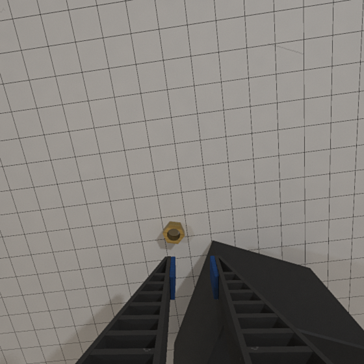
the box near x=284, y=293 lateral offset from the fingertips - Right 5.0 cm
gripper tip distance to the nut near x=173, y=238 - 4.8 cm
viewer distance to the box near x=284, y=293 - 12.7 cm
